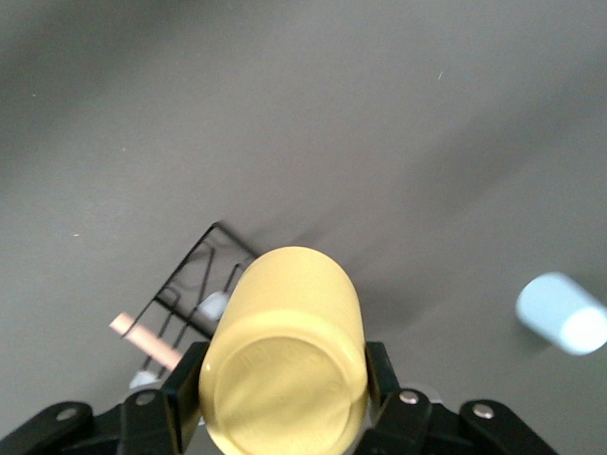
Work out how far point (47, 323) is from the yellow cup at pixel (282, 358).
[A] 107 centimeters
[B] 52 centimeters
[C] 25 centimeters
[D] 12 centimeters
B
For point (487, 167) and the yellow cup at pixel (282, 358), whose distance to the camera is larger?
[A] point (487, 167)
[B] the yellow cup at pixel (282, 358)
A
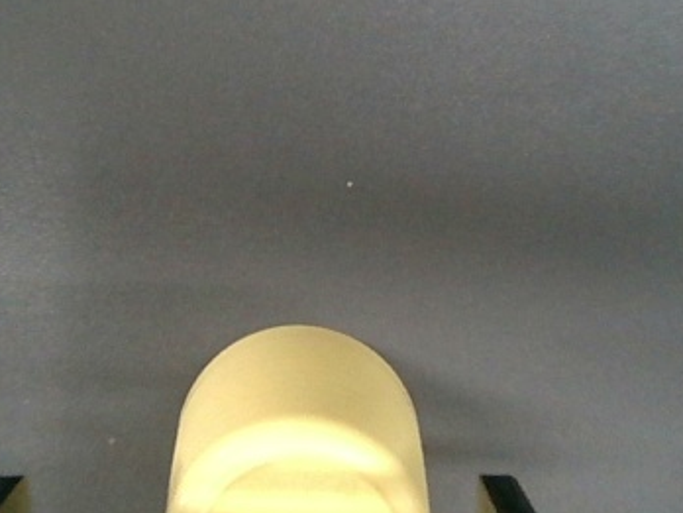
Work out how far point (50, 276) is from point (348, 342).
[A] 19 centimeters
[B] 10 centimeters
B
